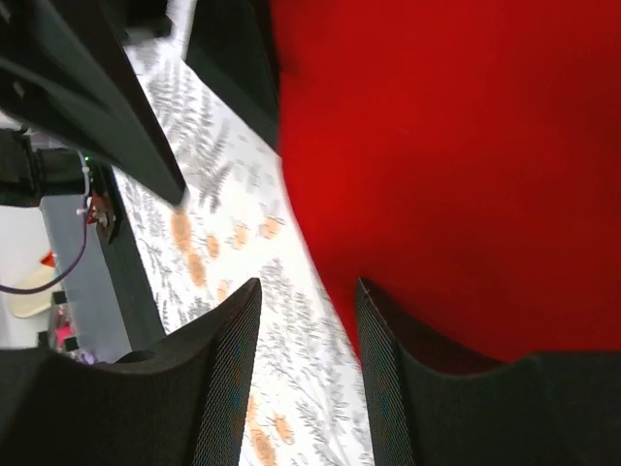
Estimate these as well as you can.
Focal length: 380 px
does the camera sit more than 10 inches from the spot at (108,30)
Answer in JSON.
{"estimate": false}
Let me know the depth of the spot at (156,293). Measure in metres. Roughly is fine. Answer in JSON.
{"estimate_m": 0.40}
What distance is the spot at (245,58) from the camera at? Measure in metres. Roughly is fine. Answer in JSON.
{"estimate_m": 0.17}
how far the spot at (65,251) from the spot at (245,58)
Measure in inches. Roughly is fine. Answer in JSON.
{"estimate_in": 29}
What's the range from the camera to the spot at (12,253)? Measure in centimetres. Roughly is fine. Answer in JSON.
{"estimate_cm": 182}
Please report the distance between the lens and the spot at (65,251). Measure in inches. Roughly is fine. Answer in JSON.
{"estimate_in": 29}
